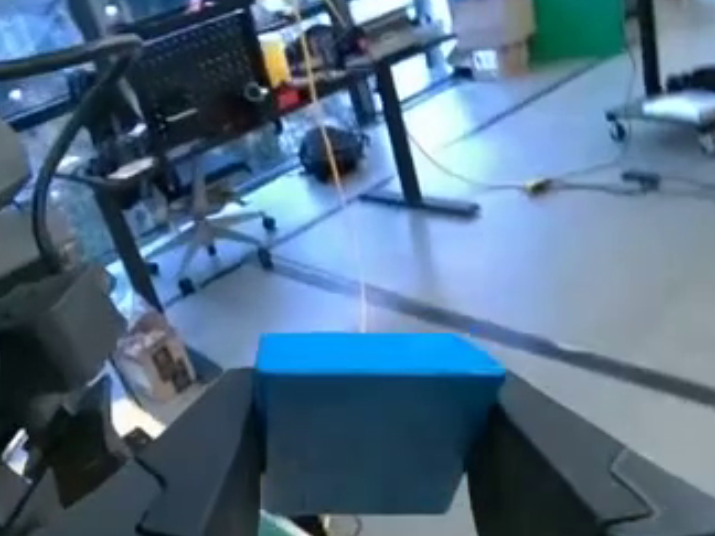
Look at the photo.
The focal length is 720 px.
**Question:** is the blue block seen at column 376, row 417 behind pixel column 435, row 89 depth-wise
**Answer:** no

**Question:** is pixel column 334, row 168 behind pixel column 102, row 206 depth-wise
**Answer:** yes

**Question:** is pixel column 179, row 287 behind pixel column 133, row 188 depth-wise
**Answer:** yes

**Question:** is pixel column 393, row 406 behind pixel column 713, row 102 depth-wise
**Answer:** no

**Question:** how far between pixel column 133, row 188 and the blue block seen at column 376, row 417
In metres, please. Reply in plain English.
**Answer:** I get 2.35 m.

